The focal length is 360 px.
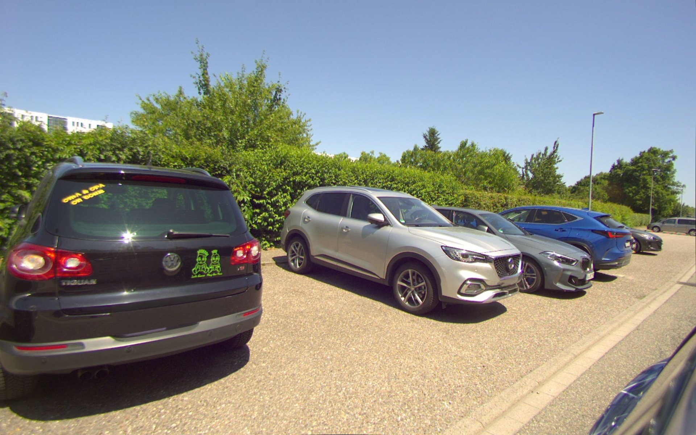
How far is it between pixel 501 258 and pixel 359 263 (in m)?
2.04

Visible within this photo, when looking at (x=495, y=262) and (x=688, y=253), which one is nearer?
(x=495, y=262)

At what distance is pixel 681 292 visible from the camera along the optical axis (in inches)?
296

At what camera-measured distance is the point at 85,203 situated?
2.33 m

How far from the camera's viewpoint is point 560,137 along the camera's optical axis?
90.9ft

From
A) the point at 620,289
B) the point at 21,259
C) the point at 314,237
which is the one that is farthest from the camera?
the point at 620,289

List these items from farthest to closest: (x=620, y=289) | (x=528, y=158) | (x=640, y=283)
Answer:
(x=528, y=158)
(x=640, y=283)
(x=620, y=289)

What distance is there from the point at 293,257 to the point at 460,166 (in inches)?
624

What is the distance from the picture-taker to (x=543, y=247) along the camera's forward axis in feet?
21.2

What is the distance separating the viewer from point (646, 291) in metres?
7.38

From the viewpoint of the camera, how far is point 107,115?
7.26 meters

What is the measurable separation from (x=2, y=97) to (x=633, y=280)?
1317 cm

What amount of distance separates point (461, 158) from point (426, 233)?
15.5 meters

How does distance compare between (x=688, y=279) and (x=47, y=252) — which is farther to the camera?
(x=688, y=279)

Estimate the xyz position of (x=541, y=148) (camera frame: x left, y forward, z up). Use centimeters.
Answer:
(-1606, 2924, 504)

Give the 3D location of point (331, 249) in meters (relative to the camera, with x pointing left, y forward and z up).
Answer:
(0.19, 6.12, -0.59)

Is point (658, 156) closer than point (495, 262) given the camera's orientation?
No

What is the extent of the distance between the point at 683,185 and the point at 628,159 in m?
10.5

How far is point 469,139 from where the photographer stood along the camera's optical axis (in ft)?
58.8

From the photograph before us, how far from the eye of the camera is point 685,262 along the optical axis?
12632 mm

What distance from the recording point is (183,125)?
10.3m

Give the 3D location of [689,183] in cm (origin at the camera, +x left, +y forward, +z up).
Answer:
(-6347, 6595, 527)

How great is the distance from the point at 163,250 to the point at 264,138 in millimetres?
8319
